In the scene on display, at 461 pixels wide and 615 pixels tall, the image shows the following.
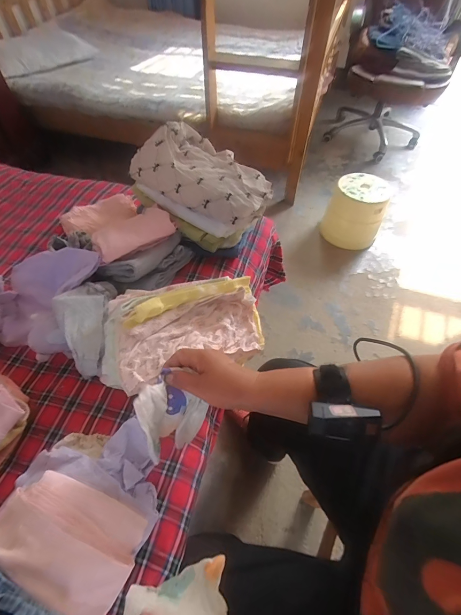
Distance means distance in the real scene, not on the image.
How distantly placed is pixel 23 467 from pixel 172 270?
0.412 metres

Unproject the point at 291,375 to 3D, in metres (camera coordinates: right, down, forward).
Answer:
(0.072, 0.080, 0.363)

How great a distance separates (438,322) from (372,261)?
38.4 centimetres

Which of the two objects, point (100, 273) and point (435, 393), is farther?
point (100, 273)

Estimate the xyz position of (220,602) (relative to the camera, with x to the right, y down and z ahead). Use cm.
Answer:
(-1.1, 30.8, 31.9)

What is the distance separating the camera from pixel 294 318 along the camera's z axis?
4.093 ft

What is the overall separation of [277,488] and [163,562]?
56.5cm

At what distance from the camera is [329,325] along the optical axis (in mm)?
1240

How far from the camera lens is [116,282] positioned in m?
0.609

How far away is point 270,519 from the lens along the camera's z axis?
843mm

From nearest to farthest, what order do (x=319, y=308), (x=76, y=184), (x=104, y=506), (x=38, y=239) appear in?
(x=104, y=506) → (x=38, y=239) → (x=76, y=184) → (x=319, y=308)

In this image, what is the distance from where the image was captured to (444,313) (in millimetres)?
1294

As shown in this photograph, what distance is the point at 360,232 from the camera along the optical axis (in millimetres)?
1448

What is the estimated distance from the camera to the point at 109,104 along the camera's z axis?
164.8 centimetres

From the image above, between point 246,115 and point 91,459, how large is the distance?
1.520 metres

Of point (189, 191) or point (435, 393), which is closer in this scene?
point (435, 393)

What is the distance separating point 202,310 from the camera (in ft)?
1.776

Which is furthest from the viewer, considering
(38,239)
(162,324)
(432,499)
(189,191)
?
(38,239)

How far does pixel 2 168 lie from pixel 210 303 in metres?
0.924

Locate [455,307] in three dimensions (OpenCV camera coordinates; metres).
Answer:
(0.966, 0.001, 1.310)

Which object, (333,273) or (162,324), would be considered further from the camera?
(333,273)

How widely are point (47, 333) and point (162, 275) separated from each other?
236 millimetres

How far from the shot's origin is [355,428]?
0.980 ft
